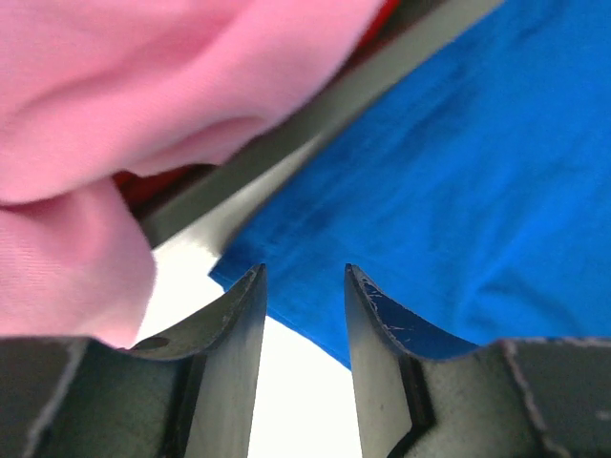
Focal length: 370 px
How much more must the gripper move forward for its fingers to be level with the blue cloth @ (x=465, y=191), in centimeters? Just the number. 4.1
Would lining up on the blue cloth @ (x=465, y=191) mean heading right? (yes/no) Yes.
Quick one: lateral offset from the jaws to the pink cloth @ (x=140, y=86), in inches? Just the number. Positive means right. -1.2
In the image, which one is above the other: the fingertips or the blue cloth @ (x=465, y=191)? The blue cloth @ (x=465, y=191).
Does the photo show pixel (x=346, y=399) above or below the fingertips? Below.
